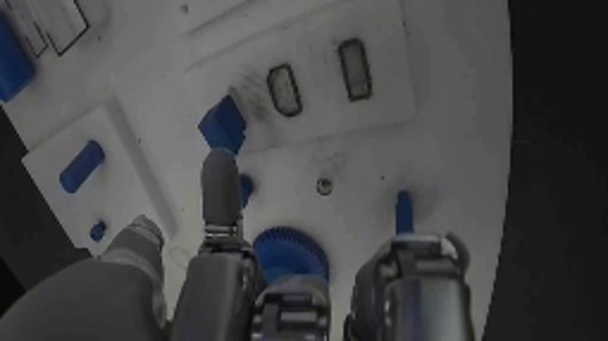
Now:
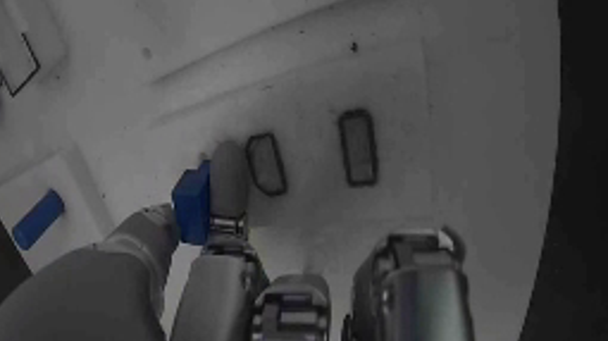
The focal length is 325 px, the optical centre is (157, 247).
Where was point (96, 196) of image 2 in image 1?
[133, 142]
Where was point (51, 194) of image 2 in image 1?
[91, 144]
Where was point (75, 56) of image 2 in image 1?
[117, 17]
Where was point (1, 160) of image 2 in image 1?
[39, 123]
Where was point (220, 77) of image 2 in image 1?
[244, 25]
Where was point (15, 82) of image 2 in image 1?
[62, 43]
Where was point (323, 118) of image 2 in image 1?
[327, 48]
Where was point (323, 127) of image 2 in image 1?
[327, 56]
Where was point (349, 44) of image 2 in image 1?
out of view
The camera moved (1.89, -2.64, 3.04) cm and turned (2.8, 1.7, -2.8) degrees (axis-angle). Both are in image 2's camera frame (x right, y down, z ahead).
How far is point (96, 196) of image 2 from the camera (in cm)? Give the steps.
In image 1: (133, 142)
Lens distortion: too large to triangulate
Depth by eye ≈ 20.9 cm
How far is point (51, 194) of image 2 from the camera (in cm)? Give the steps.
In image 1: (91, 144)
Lens distortion: too large to triangulate
Depth by eye ≈ 21.2 cm
